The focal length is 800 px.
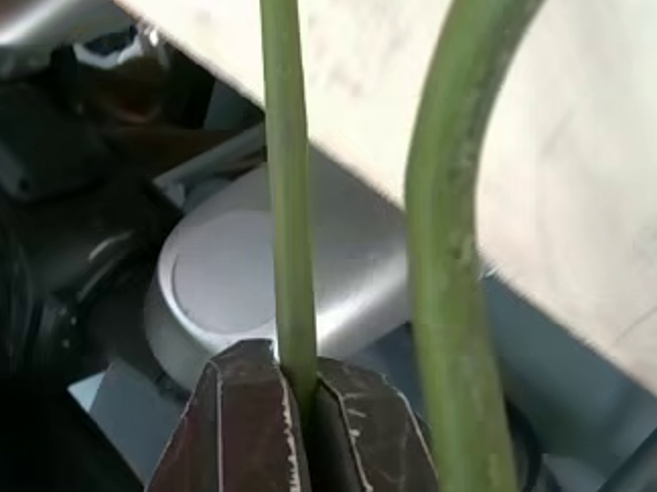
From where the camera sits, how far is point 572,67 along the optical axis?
14.4 cm

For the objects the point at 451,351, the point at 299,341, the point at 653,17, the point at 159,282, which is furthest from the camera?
the point at 159,282

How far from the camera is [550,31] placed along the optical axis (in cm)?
14.4

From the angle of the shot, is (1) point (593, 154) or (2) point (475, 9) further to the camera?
(1) point (593, 154)

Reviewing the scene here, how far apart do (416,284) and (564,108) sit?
9.3 centimetres

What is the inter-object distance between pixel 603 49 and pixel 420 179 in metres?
0.092

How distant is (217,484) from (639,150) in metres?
0.102

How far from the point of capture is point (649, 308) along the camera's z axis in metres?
0.136

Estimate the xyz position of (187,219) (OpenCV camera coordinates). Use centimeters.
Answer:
(-6.2, -1.1, 35.2)

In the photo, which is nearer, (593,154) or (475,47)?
(475,47)

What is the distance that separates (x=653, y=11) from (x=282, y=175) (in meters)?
0.076

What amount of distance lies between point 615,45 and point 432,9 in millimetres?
33

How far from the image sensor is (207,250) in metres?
0.335

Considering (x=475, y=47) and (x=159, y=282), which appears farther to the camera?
(x=159, y=282)

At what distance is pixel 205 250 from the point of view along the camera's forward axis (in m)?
0.335

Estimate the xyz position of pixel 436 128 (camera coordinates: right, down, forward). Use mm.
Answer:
(8, -9, 62)

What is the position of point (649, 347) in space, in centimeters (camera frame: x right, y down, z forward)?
(5.2, 1.7, 13.5)

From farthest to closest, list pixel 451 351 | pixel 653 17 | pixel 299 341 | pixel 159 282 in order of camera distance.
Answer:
pixel 159 282
pixel 653 17
pixel 299 341
pixel 451 351

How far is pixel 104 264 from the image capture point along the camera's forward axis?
0.330 metres

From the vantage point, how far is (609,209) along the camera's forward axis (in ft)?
0.463

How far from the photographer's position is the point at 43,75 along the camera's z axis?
38.9 cm

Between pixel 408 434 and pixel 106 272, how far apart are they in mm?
276

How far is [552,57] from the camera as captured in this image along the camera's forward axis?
14.5cm
